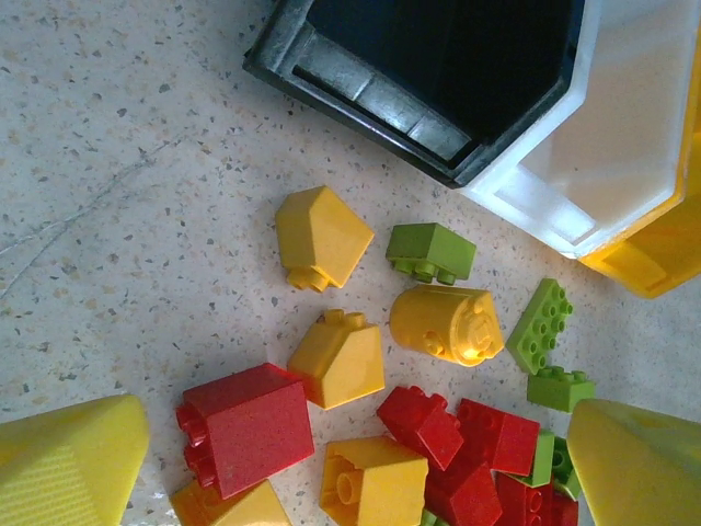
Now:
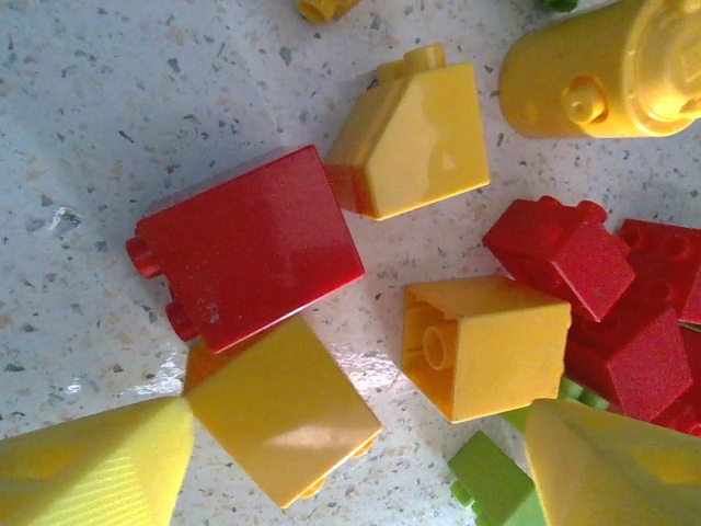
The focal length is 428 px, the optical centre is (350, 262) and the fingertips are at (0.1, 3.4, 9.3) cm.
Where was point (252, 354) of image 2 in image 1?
[243, 503]
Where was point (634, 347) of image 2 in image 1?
[466, 488]
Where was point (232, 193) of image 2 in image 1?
[251, 406]
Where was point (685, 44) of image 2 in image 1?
[476, 326]
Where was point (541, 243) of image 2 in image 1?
[410, 419]
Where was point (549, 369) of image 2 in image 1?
[415, 504]
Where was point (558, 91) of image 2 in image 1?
[420, 334]
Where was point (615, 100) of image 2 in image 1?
[447, 347]
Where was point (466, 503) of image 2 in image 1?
out of view
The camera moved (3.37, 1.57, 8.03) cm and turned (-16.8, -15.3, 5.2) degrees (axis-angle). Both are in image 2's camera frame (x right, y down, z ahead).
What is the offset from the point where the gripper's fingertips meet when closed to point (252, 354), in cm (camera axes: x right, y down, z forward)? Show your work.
Match in image 1: (243, 503)
Lens distortion: small
With the camera's turn undone = (243, 503) rotated by (16.8, 15.3, -5.2) degrees = (379, 356)
Parallax in x = 379 − 252 = 127 px
Pixels from centre = 379 − 350 = 29 px
Depth = (focal length × move right − pixels from centre × move ahead) / parallax = (428 × 3.37 − 29 × 8.03) / 127 = (1442.36 − 232.87) / 127 = 1209.49 / 127 = 9.5 cm
Right of the camera = (x − centre x) × depth / focal length = (252 − 350) × 9.5 / 428 = -2.2 cm
Down from the camera = (y − centre y) × depth / focal length = (354 − 262) × 9.5 / 428 = 2.0 cm
From the fingertips = (right, down, depth) − fingertips = (-2.2, 2.0, 9.5) − (0.1, 3.4, 9.3) = (-2.3, -1.4, 0.2) cm
Between the fingers? maybe
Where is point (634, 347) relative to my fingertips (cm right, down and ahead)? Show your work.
Match in image 1: (466, 488)
Lens distortion: small
With the camera's turn undone = (466, 488) rotated by (16.8, 15.3, -5.2) degrees = (597, 345)
Parallax in x = 597 − 634 = -37 px
Pixels from centre = 597 − 350 = 247 px
Depth = (focal length × move right − pixels from centre × move ahead) / parallax = (428 × 3.37 − 247 × 8.03) / (-37) = (1442.36 − 1983.41) / (-37) = -541.05 / (-37) = 14.6 cm
Right of the camera ≈ 9.8 cm
Down from the camera ≈ 3.0 cm
From the fingertips = (right, down, depth) − fingertips = (9.8, 3.0, 14.6) − (0.1, 3.4, 9.3) = (9.7, -0.4, 5.3) cm
Between the fingers? no
